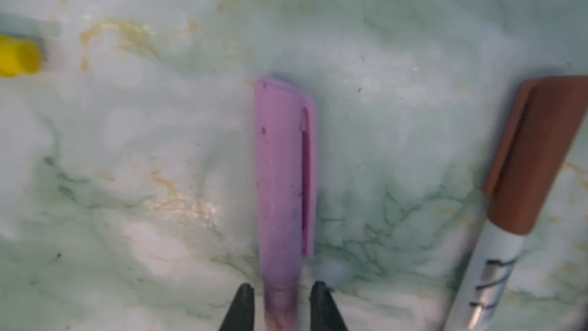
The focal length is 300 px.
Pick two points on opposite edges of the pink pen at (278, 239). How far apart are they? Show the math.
Actual size ≈ 1.8 cm
Edges: (258, 240), (314, 239)
Size in the image = √((314 − 258)² + (240 − 239)²) = 56 px
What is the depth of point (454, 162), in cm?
8.8
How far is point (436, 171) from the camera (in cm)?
8.9
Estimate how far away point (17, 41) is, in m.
0.078
